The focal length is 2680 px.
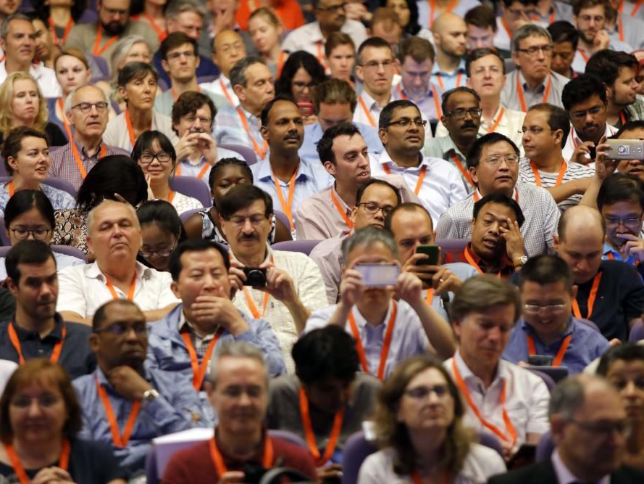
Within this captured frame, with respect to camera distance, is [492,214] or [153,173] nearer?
[492,214]

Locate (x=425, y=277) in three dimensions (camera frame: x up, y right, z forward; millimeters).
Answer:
(-127, 370, 9563)

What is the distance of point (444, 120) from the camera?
557 inches

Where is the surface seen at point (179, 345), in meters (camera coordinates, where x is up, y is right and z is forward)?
(-0.35, -0.48, 8.97)

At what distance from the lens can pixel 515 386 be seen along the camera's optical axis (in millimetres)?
8282

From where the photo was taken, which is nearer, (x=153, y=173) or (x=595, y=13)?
(x=153, y=173)

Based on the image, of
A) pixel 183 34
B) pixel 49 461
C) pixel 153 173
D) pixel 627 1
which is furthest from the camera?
pixel 627 1

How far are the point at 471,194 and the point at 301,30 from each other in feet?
20.1

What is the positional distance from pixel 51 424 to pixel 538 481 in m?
1.39

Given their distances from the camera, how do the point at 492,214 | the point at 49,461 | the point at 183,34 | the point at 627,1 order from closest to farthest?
the point at 49,461
the point at 492,214
the point at 183,34
the point at 627,1

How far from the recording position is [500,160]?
12048mm

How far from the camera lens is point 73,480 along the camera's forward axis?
7.33 meters

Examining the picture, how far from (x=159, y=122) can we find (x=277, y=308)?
504 centimetres

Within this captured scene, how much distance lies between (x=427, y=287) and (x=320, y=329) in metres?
1.51

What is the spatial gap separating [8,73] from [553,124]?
171 inches

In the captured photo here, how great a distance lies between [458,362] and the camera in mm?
8313

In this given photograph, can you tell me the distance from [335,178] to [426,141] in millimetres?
1653

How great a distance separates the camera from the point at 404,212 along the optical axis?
407 inches

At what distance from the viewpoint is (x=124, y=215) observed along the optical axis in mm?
10202

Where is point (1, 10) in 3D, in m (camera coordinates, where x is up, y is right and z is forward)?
(1.50, -2.08, 17.40)

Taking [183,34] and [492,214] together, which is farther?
[183,34]

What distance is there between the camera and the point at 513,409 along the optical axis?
26.9ft

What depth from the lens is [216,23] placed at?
59.7 ft
